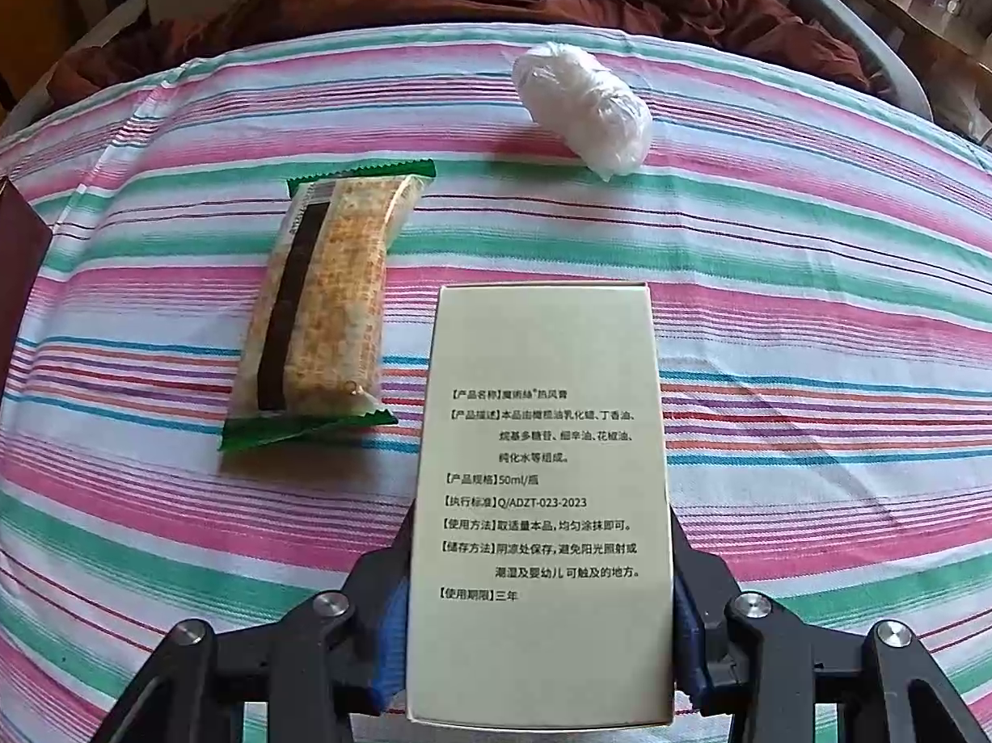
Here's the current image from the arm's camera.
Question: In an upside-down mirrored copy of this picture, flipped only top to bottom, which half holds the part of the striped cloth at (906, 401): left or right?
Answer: right

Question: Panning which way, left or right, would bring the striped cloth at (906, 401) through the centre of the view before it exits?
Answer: right

